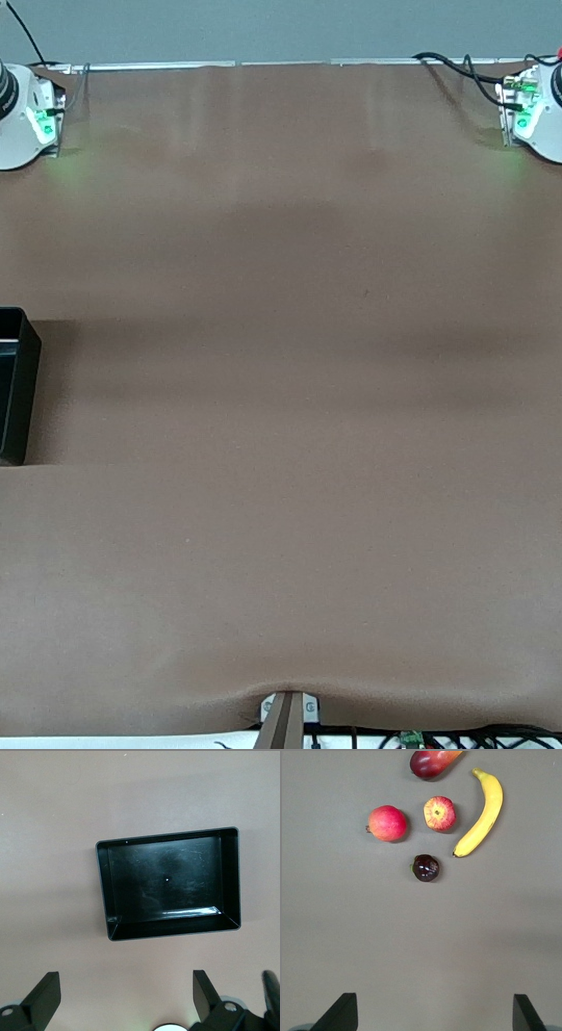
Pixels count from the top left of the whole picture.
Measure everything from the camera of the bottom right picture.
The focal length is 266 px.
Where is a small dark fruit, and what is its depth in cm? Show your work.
Position in the image: (426, 867)
Endpoints: (412, 868), (439, 868)
Size in pixels = 439 - 412 = 27 px
Actual size: about 6.0 cm
Depth = focal length * actual size / size in pixels = 266 * 6.0 / 27 = 59.1 cm
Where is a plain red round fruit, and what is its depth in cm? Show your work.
Position in the image: (388, 824)
Endpoints: (368, 823), (406, 823)
Size in pixels = 406 - 368 = 38 px
Actual size: about 8.0 cm
Depth = focal length * actual size / size in pixels = 266 * 8.0 / 38 = 56.0 cm
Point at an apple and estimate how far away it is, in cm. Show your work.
Position in the image: (440, 812)
Endpoints: (435, 796), (443, 831)
Size in pixels = sqrt((443 - 435)^2 + (831 - 796)^2) = 36 px
Actual size: about 7.0 cm
Depth = focal length * actual size / size in pixels = 266 * 7.0 / 36 = 51.7 cm
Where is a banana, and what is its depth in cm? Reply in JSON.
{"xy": [485, 813], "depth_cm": 55.8}
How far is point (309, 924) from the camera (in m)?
0.675
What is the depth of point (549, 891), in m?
0.610
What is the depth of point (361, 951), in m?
0.677
